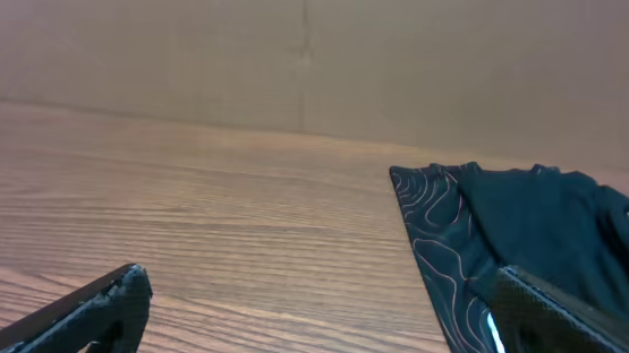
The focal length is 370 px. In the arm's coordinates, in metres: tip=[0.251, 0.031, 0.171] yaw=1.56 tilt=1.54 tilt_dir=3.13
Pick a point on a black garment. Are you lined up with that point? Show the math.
Black garment: pixel (543, 221)
Going straight down, the gripper lands: below the picture
Error right in the picture ~ 0.234 m
Error up in the picture ~ 0.231 m
Picture right, in the arm's axes = (cos(yaw), sin(yaw)) = (cos(1.56), sin(1.56)) = (0.011, 1.000)
Picture up, in the arm's axes = (-sin(yaw), cos(yaw)) = (-1.000, 0.011)
Move = error right * picture right + error up * picture up = 0.234 * (0.011, 1.000) + 0.231 * (-1.000, 0.011) = (-0.228, 0.237) m
Goal = tip + move = (0.251, 0.031) + (-0.228, 0.237) = (0.023, 0.268) m
Length of the move = sqrt((-0.228)**2 + 0.237**2) = 0.329 m
Lined up (within 0.02 m)? 0.329 >= 0.02, so no
